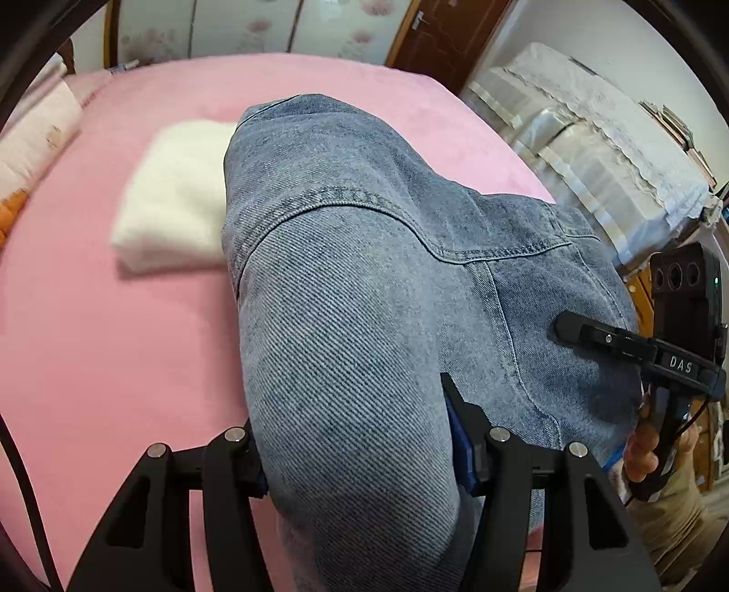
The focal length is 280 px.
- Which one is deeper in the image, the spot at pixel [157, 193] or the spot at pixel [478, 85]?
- The more distant is the spot at pixel [478, 85].
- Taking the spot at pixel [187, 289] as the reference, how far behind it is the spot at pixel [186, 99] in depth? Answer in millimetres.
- The gap is 237 mm.
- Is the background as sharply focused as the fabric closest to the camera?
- No, the nearest fabric is sharp and the background is blurrier.
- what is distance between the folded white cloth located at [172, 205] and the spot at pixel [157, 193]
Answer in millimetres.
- Around 34 mm.
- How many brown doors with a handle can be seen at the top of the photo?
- One
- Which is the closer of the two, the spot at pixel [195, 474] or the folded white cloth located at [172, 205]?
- The spot at pixel [195, 474], by the look of it.
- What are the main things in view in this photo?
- A blue denim garment, a pink-covered bed, a folded white cloth, a wooden door, a lace-covered surface, black gripper parts and part of a person's hand.
